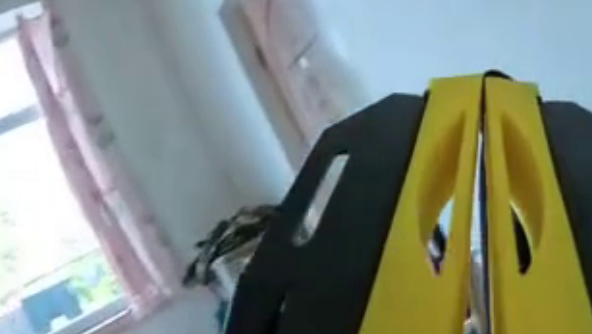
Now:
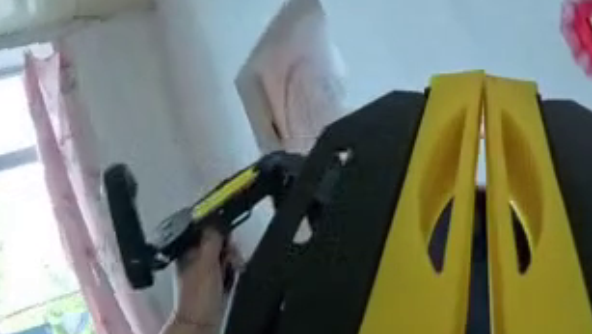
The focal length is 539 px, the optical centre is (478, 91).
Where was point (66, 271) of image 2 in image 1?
[78, 223]
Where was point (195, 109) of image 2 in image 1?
[183, 47]
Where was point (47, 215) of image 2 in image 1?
[54, 168]
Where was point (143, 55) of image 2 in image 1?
[127, 2]
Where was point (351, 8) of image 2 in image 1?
out of view
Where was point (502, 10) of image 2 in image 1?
out of view
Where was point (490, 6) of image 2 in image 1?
out of view
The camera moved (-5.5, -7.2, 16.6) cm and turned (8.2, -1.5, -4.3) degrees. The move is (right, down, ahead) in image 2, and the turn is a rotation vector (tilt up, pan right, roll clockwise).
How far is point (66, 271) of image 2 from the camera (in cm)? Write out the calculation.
In image 1: (78, 223)
Lens distortion: too large to triangulate
Depth ≈ 275.9 cm
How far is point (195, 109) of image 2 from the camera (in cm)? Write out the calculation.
In image 1: (183, 47)
Lens distortion: too large to triangulate
Depth ≈ 307.6 cm
